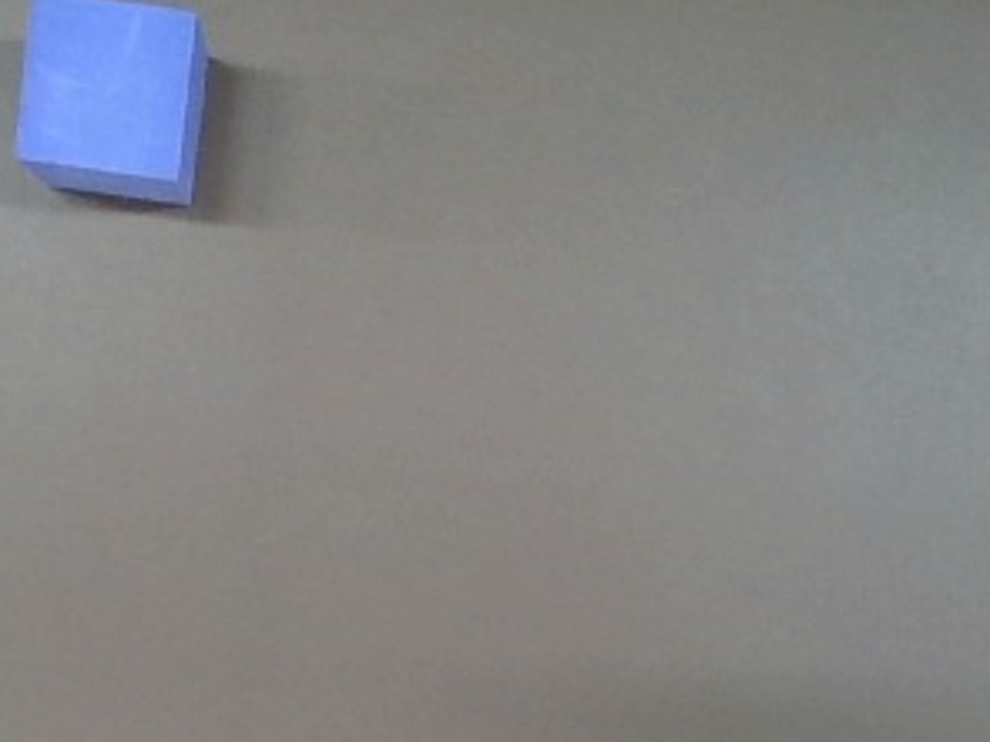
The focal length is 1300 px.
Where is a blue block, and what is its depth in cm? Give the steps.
Position in the image: (112, 95)
Endpoints: (101, 193), (123, 3)
Apparent size = sqrt((123 - 101)^2 + (193 - 3)^2) = 191 px
True size ≈ 6.7 cm
Distance from the camera = focal length * true size / apparent size = 1300 * 6.7 / 191 = 45.6 cm
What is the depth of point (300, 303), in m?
0.535
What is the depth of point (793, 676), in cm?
55.9
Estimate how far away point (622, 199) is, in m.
0.532
